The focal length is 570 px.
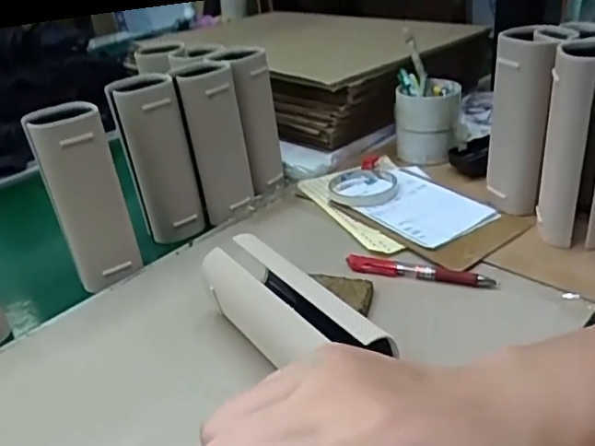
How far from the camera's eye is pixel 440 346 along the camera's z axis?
505 millimetres

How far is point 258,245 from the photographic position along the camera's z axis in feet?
1.61

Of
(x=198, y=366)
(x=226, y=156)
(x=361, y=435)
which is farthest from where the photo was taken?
(x=226, y=156)

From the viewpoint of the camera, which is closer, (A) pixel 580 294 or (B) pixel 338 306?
(B) pixel 338 306

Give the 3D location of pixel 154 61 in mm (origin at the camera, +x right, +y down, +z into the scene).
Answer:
(-181, -204, 716)

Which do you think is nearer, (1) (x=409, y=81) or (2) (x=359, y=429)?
(2) (x=359, y=429)

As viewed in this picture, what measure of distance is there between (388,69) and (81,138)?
37.9 centimetres

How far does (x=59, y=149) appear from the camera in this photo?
0.51 m

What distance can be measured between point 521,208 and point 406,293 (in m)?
0.19

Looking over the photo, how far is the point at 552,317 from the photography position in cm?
48.1

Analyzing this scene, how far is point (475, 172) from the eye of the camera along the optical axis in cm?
73.7

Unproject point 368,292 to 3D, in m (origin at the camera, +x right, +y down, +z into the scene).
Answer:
(0.064, 0.062, 0.504)

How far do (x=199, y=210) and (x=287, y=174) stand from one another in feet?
0.44

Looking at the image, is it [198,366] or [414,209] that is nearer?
[198,366]

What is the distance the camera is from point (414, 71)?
0.73 meters

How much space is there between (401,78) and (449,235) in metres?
0.24

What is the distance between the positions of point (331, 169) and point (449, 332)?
0.987 feet

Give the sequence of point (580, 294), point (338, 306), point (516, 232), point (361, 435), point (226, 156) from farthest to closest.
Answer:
point (226, 156), point (516, 232), point (580, 294), point (338, 306), point (361, 435)

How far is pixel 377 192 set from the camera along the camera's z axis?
2.143 feet

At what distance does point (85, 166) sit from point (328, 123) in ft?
1.04

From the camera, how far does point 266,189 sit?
28.10 inches

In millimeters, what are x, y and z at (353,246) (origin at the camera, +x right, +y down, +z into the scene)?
(58, 24, 586)

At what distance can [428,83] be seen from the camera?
28.65 inches
